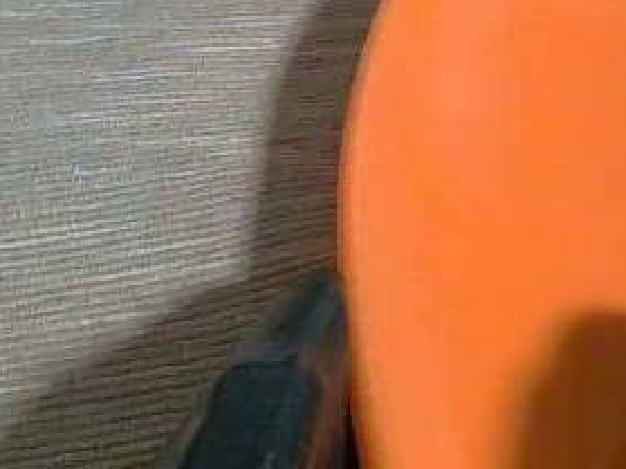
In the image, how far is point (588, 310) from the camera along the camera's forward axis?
105 millimetres

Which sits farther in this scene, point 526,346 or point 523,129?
point 523,129

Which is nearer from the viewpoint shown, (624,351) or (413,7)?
(624,351)

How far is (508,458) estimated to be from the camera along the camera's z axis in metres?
0.09

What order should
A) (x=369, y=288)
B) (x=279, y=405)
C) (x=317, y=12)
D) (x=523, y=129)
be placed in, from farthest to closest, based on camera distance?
1. (x=317, y=12)
2. (x=523, y=129)
3. (x=369, y=288)
4. (x=279, y=405)

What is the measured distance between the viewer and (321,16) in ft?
0.49

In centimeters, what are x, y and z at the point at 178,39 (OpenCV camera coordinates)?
(-2.0, -3.0, 14.4)

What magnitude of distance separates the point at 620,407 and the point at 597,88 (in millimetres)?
56

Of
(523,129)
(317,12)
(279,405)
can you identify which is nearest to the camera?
(279,405)

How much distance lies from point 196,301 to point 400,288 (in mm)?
27

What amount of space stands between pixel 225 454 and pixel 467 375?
3.3 centimetres

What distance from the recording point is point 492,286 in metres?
0.10

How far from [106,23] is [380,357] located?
81mm

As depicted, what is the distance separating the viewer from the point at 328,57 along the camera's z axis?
14.2cm

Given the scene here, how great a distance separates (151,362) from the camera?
10.6 centimetres

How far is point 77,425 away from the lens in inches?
3.99

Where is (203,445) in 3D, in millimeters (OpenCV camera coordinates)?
(-8, 16, 71)

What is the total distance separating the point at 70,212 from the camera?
0.12 metres

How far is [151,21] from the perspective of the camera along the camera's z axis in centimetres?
14.7

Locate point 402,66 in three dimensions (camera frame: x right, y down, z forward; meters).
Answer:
(0.012, -0.022, 0.120)

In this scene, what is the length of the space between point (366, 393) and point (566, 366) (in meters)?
0.03

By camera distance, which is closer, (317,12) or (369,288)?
(369,288)

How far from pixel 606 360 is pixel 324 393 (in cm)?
4.0
